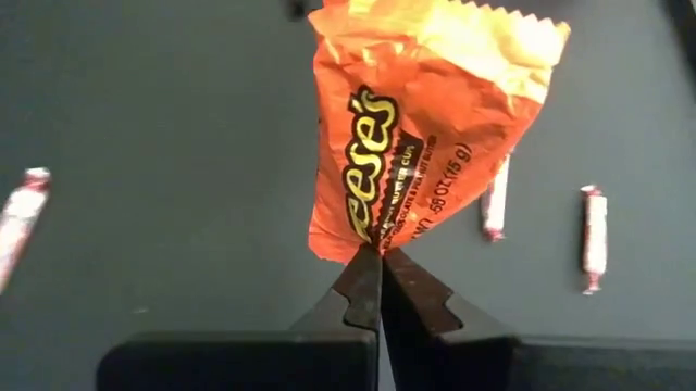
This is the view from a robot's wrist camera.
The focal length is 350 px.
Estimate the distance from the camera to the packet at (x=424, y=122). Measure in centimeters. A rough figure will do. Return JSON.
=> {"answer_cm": 8}
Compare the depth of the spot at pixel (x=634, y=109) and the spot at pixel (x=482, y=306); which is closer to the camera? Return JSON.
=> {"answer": "spot at pixel (x=482, y=306)"}
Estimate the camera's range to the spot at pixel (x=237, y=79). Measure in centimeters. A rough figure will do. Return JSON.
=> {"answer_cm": 25}
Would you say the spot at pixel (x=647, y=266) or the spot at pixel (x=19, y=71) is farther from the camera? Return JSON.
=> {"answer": "spot at pixel (x=647, y=266)"}
